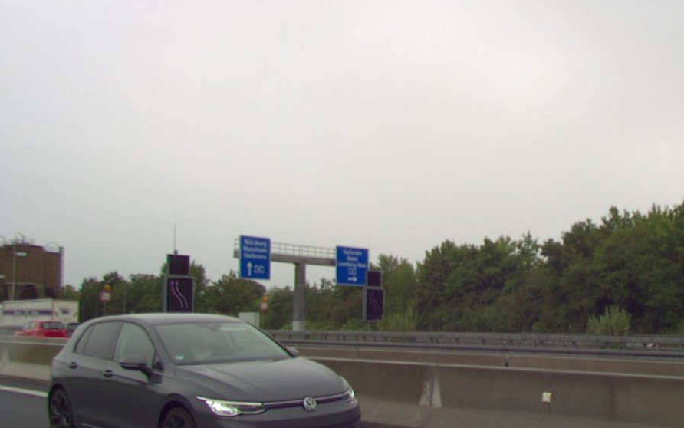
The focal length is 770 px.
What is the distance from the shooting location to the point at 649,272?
5552 centimetres

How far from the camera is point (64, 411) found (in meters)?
8.74

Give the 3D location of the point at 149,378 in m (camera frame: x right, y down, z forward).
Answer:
(-1.86, 1.59, 7.77)

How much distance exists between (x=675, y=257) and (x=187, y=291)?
1466 inches

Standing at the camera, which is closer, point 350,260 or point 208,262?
point 208,262

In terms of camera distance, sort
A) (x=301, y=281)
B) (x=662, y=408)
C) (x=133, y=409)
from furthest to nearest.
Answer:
(x=301, y=281) → (x=133, y=409) → (x=662, y=408)

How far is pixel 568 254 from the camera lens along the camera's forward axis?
6544 cm

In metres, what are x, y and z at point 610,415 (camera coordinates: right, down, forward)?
(2.63, 1.91, 7.10)

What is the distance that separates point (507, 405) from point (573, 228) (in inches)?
2366

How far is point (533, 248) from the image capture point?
75.8m

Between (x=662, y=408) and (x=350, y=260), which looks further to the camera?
(x=350, y=260)

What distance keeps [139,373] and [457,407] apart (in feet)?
11.3

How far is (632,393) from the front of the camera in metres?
6.94

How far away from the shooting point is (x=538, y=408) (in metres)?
7.67

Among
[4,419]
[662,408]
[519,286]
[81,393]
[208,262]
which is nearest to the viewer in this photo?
[662,408]

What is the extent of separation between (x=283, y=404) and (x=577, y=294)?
190 feet

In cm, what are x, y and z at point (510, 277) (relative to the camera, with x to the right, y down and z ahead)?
(1742, 623, 7734)

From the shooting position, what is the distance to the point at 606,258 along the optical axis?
192 ft

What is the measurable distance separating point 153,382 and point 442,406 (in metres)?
3.23

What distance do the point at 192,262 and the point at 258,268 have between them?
1738 cm

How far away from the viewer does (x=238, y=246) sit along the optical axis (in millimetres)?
64149

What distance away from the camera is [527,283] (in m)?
72.1

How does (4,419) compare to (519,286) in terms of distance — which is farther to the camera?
(519,286)
